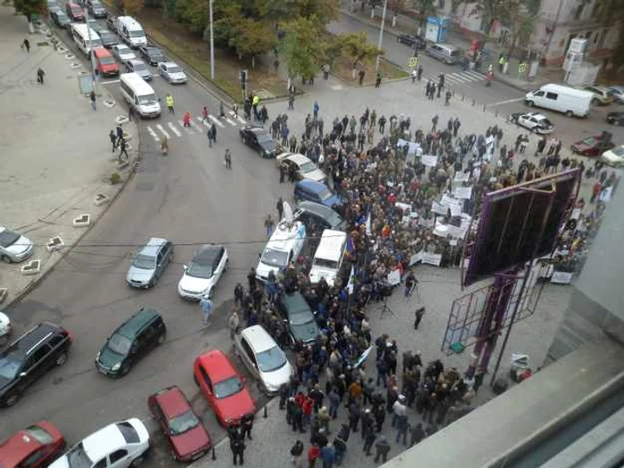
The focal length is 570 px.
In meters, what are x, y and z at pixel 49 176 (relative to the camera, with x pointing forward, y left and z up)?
(28.20, 12.95, 2.81)

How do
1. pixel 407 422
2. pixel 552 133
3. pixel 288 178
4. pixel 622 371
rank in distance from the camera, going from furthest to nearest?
pixel 552 133, pixel 288 178, pixel 407 422, pixel 622 371

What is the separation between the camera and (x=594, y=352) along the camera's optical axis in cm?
924

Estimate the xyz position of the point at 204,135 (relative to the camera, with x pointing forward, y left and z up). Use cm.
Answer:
(3344, 628, 579)

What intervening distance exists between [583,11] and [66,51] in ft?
135

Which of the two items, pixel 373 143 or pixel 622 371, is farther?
pixel 373 143

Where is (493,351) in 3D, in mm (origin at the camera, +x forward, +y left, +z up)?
(18938, -6010, -3898)

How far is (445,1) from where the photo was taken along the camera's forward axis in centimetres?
5397

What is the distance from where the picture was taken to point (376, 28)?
53406 millimetres

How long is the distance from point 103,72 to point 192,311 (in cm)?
2554

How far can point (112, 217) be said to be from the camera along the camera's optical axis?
1013 inches

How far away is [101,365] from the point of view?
57.7 ft

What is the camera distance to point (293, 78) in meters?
40.6

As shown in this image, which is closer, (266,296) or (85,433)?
(85,433)

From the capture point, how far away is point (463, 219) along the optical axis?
23.7m

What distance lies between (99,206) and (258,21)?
22.3 metres

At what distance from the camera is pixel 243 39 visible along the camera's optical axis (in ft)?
133

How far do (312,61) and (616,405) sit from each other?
33.7m

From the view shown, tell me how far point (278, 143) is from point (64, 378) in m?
17.9

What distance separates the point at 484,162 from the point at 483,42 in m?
23.1

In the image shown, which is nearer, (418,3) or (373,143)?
(373,143)

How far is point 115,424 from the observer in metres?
15.2

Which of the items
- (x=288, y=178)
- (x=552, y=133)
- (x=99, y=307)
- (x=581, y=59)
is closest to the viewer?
(x=99, y=307)
